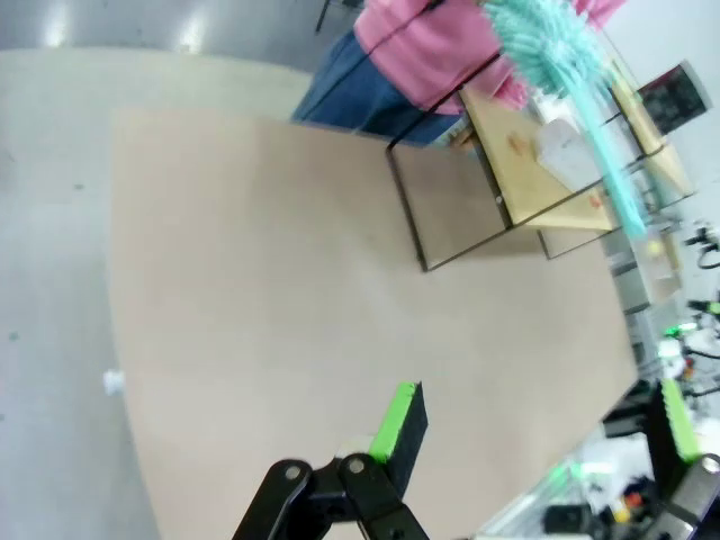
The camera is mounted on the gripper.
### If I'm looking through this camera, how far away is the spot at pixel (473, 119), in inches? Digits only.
19.3

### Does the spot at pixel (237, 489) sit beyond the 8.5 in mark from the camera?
Yes.

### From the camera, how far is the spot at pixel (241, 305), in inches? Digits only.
16.5

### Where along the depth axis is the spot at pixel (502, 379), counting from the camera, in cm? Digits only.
71.8

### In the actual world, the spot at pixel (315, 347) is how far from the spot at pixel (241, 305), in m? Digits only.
0.105

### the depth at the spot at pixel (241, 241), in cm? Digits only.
44.6

